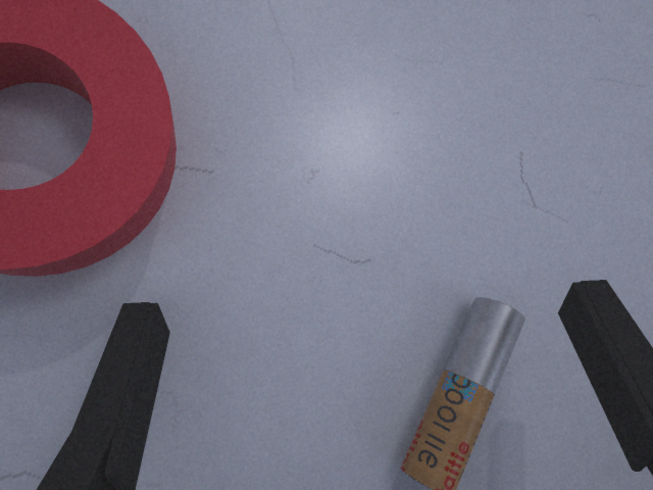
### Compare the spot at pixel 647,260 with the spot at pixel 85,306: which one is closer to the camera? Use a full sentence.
Comparing the spot at pixel 647,260 with the spot at pixel 85,306, the nearer to the camera is the spot at pixel 85,306.

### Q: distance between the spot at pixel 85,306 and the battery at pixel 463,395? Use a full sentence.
Measured in 3D, the distance from the spot at pixel 85,306 to the battery at pixel 463,395 is 95 mm.

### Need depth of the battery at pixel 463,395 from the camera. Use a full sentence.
The depth of the battery at pixel 463,395 is 124 mm.

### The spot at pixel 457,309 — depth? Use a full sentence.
The distance between the lens and the spot at pixel 457,309 is 142 mm.

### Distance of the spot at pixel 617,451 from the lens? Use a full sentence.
Along the camera's viewing axis, the spot at pixel 617,451 is 148 mm out.

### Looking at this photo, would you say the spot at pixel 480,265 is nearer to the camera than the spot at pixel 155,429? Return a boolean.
false

